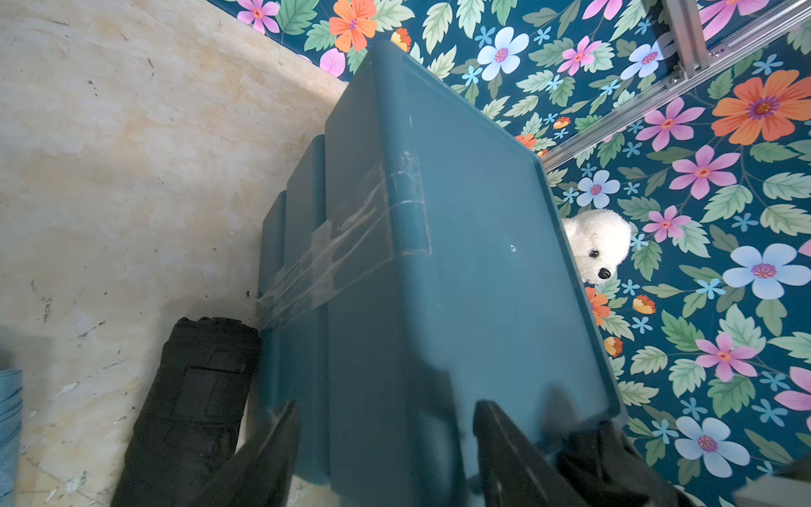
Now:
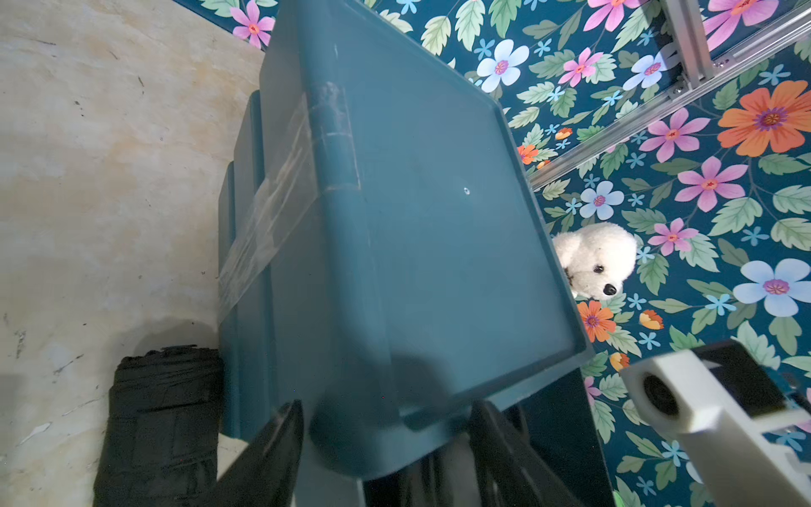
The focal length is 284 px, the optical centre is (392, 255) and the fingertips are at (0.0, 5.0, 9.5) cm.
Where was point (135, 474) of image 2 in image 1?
[173, 422]
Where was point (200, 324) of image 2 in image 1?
[212, 297]
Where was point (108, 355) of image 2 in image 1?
[128, 322]
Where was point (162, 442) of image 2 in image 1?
[201, 399]
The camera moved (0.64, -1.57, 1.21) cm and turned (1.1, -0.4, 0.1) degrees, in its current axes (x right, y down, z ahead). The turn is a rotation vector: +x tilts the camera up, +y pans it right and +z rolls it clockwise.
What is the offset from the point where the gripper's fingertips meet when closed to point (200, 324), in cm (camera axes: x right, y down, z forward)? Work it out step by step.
In image 1: (212, 297)
Lens distortion: small, but non-square pixels can throw off triangulation
Depth ≈ 25.0 cm
Right of the camera ≈ -17.0 cm
Down from the camera ≈ 5.7 cm
From the fingertips = (right, down, depth) − fingertips = (-17.0, 5.7, 25.0) − (0.0, 5.0, 9.5) = (-17.0, 0.7, 15.5) cm
Would closing now pinch that exact spot? no
